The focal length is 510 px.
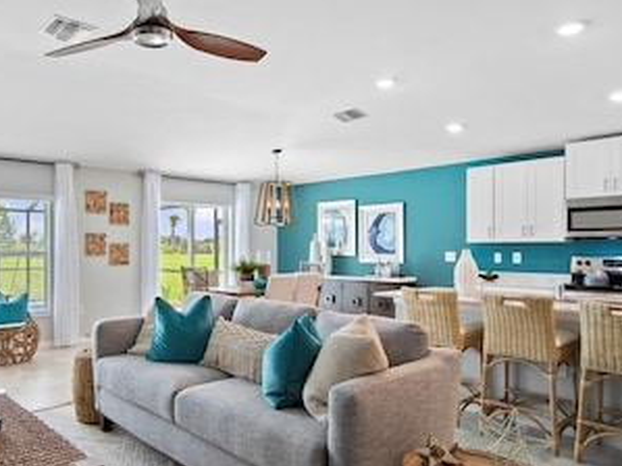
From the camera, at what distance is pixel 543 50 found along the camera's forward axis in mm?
3349

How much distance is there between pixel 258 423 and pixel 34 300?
15.8ft

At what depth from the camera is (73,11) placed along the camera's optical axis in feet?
7.74

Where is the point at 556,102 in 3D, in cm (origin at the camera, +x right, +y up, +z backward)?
(176, 96, -441)

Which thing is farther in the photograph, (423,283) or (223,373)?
(423,283)

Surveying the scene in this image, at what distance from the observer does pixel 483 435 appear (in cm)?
346

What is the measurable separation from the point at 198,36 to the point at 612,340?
273cm

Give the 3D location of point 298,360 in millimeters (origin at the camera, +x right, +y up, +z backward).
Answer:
(-85, -590, -2330)

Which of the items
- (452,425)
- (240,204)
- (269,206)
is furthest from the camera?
(240,204)

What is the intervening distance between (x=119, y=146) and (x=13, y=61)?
2.35 m

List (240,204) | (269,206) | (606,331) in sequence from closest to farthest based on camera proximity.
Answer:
(606,331) → (269,206) → (240,204)

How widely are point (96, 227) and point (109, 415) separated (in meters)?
3.84

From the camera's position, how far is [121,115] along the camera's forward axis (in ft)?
13.8

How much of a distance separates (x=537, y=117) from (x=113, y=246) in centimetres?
490

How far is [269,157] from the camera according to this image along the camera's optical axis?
20.7 ft

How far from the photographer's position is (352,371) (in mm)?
2135

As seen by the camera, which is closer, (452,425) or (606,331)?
(452,425)

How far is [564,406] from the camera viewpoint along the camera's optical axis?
3.68 meters

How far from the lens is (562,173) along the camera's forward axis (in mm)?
5808

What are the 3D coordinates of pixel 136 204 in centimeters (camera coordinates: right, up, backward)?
(-247, 38, -671)

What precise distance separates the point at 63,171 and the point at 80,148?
71cm

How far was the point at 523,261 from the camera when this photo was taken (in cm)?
638

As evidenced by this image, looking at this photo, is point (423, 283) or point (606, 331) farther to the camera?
point (423, 283)
